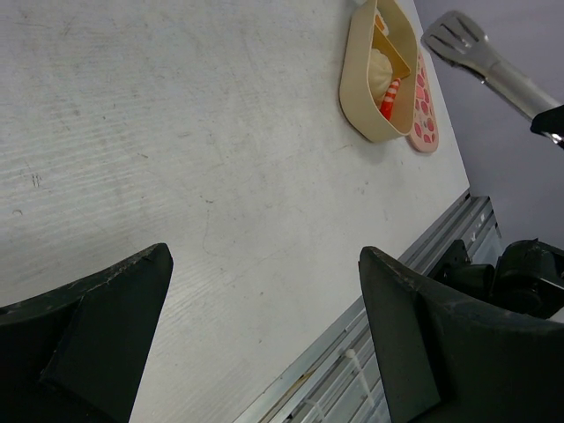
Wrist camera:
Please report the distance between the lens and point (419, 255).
roughly 48.3 cm
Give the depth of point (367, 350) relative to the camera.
roughly 37.4 cm
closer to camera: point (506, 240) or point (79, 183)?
point (79, 183)
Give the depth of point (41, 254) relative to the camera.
roughly 18.9 cm
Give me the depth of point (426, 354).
roughly 8.4 cm
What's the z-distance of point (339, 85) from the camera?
roughly 40.6 cm
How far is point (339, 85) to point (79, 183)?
roughly 30.9 cm
